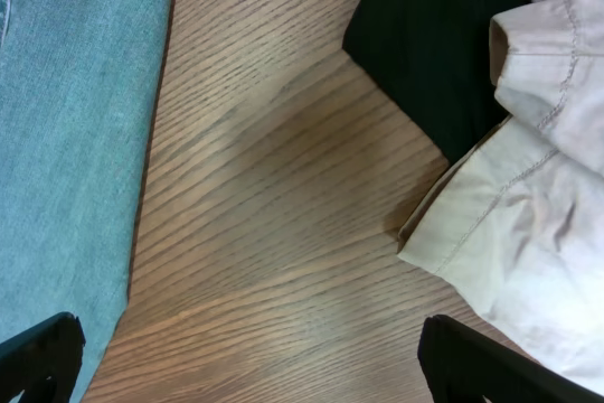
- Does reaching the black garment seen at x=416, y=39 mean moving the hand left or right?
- Right
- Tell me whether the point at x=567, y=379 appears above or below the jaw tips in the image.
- Below
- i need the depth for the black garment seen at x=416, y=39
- About 20.5 centimeters
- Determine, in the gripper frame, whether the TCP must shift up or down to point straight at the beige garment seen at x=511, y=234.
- Down
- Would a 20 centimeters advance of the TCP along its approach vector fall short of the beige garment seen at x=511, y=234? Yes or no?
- No
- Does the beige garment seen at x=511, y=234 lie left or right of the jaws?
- Right
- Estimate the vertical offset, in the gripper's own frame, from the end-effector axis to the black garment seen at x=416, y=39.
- Up: 6.9 centimeters
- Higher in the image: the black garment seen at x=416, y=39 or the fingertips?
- The black garment seen at x=416, y=39
